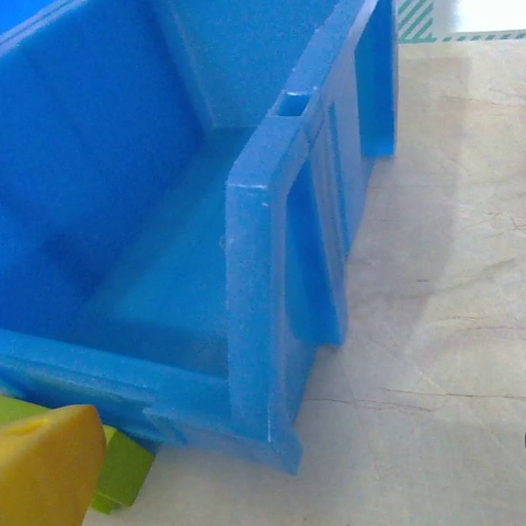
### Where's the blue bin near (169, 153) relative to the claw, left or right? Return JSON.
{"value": "left"}

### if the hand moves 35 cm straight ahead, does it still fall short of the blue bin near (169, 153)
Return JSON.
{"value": false}

